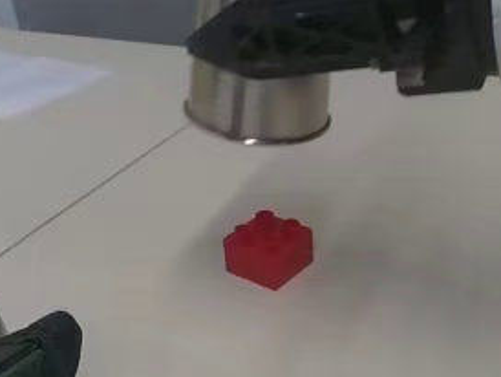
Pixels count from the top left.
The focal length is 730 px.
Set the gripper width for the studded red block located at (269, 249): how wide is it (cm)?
4.2 centimeters.
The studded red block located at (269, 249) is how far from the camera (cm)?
33.6 centimeters.
